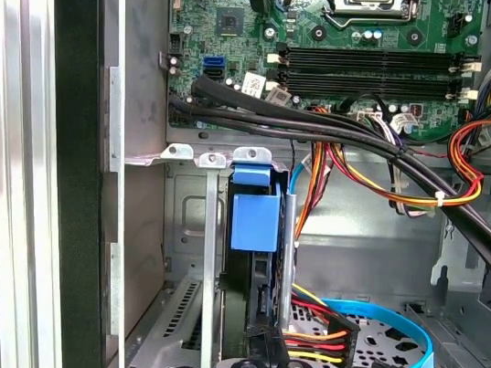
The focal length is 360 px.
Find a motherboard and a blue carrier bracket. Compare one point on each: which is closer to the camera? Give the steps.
Motherboard: at (325, 36), depth ≈ 28.9 cm
Blue carrier bracket: at (255, 212), depth ≈ 16.8 cm
Compare the depths: 16.8 < 28.9
Closer to the camera: blue carrier bracket
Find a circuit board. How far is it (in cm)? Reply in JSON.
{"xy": [215, 20], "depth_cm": 29.3}
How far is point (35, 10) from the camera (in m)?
0.32
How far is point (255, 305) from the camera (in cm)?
17.8
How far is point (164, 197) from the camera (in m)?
0.33
